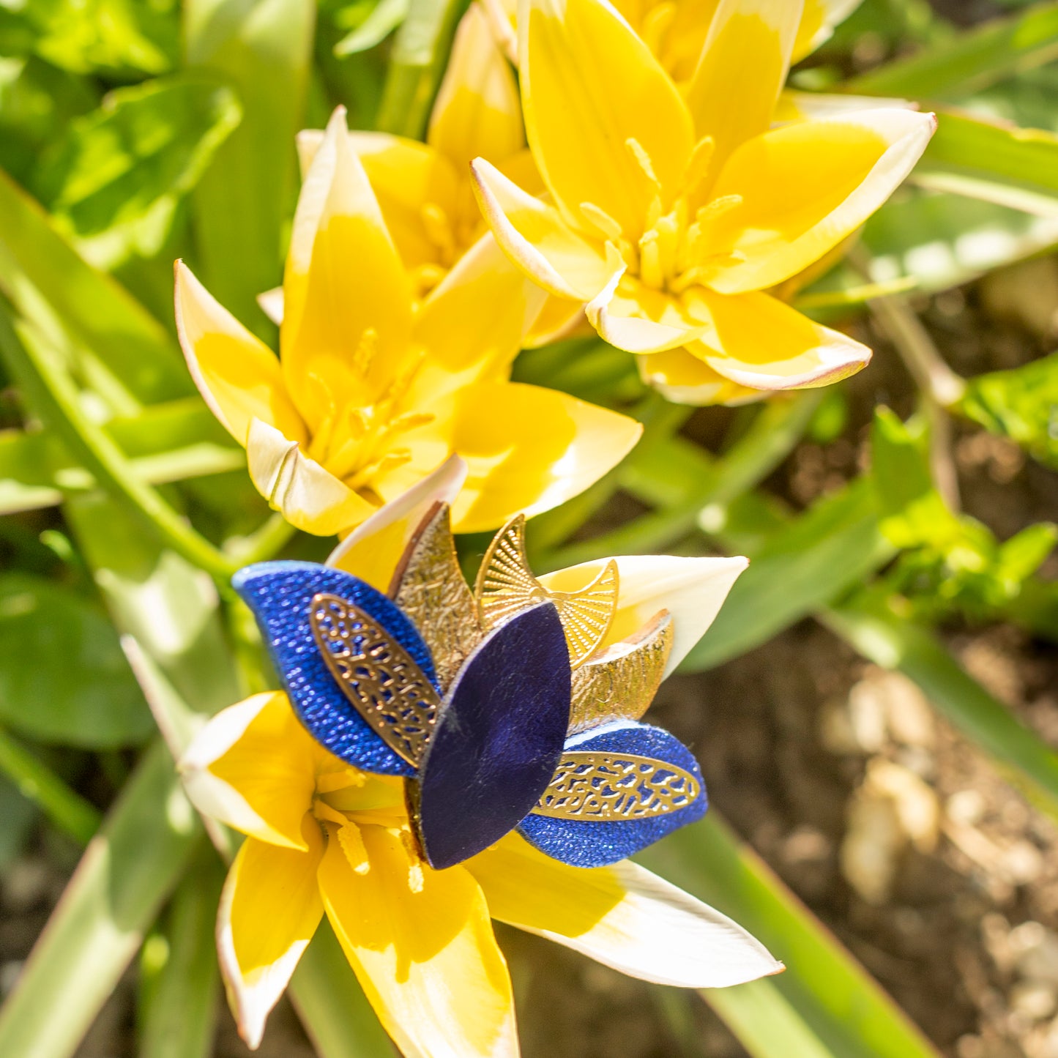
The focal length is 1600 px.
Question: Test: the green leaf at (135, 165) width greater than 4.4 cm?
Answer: no

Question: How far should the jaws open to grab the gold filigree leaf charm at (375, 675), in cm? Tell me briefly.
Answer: I'd estimate 0.7 cm.

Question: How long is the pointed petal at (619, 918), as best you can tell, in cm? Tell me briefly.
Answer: I'd guess 3.5 cm.

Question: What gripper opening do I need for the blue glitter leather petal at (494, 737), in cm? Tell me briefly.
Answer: 1.2 cm or so.

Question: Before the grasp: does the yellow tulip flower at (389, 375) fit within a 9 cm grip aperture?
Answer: yes

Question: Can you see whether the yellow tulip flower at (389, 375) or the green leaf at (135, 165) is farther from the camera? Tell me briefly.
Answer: The green leaf is the more distant one.

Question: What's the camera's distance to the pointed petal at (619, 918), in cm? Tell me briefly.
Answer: About 16.8 cm.

